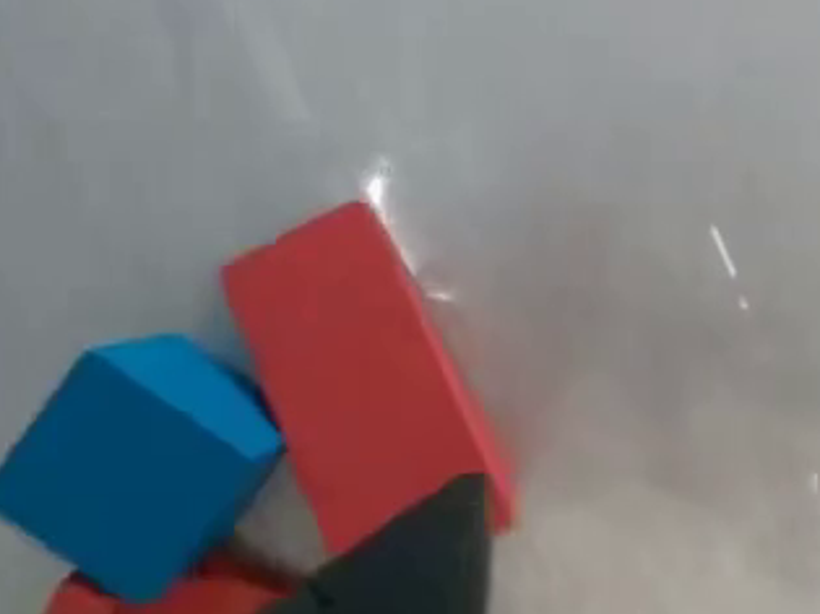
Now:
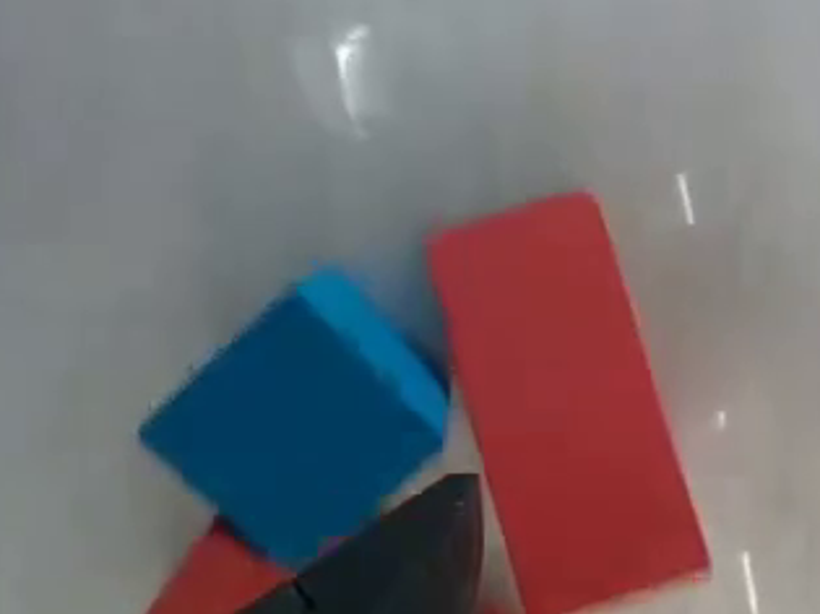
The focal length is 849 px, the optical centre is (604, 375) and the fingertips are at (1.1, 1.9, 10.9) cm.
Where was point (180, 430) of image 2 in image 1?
[16, 489]
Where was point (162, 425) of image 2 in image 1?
out of view
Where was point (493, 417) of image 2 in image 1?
[301, 423]
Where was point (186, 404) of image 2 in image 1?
[17, 467]
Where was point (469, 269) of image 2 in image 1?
[259, 291]
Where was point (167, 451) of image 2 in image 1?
[7, 508]
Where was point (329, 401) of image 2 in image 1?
[142, 443]
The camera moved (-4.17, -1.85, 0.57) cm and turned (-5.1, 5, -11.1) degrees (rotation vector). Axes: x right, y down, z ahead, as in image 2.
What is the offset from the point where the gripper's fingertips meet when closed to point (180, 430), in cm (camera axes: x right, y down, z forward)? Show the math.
In image 1: (16, 489)
Lens distortion: small
Without the rotation = (16, 489) rotated by (5.1, -5, 11.1) degrees = (-104, 288)
Parallax in x = -104 - 180 = -284 px
Pixels from centre = -104 - 604 = -708 px
Depth = (focal length × move right - pixels from centre × move ahead) / parallax = (849 × (-4.17) - (-708) × 0.57) / (-284) = (-3540.33 - (-403.56)) / (-284) = -3136.77 / (-284) = 11.0 cm
Right of the camera = (x - centre x) × depth / focal length = (180 - 604) × 11.0 / 849 = -5.5 cm
Down from the camera = (y - centre y) × depth / focal length = (430 - 375) × 11.0 / 849 = 0.7 cm
From the fingertips = (right, down, depth) - fingertips = (-5.5, 0.7, 11.0) - (1.1, 1.9, 10.9) = (-6.6, -1.2, 0.1) cm
Between the fingers? no
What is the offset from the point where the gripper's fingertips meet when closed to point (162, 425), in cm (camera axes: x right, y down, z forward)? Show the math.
In image 1: out of view, so can't triangulate
Estimated depth ≈ 11.0 cm
Right of the camera = (x - centre x) × depth / focal length = (162 - 604) × 11.0 / 849 = -5.7 cm
Down from the camera = (y - centre y) × depth / focal length = (425 - 375) × 11.0 / 849 = 0.6 cm
From the fingertips = (right, down, depth) - fingertips = (-5.7, 0.6, 11.0) - (1.1, 1.9, 10.9) = (-6.8, -1.3, 0.1) cm
Between the fingers? no
